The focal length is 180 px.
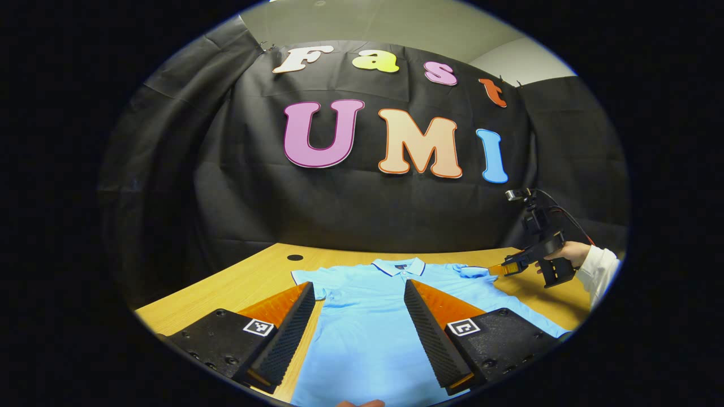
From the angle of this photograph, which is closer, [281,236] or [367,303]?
[367,303]

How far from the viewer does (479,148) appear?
22.71 inches

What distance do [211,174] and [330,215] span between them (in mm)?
581

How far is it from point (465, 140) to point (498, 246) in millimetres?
528

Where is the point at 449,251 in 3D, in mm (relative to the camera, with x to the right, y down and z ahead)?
(341, 190, 625)

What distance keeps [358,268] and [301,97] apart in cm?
73.9

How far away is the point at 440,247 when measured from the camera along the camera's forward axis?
0.623m

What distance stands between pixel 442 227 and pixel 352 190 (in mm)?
355

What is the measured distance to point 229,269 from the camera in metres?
0.359

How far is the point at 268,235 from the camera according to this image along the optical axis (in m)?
0.622

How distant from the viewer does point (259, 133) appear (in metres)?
0.579

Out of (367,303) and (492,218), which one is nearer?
(367,303)

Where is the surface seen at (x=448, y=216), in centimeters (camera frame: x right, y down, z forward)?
(31.5, 3.3, 60.2)

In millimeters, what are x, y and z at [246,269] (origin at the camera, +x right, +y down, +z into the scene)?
(-302, 185, 382)

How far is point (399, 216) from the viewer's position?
60.7cm

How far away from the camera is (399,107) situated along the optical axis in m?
0.575

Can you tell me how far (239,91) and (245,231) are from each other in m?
0.790

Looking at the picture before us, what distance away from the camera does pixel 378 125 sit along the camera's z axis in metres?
0.579

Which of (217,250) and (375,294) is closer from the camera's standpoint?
(375,294)

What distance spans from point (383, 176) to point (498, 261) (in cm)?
54.6

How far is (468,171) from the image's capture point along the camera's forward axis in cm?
58.3
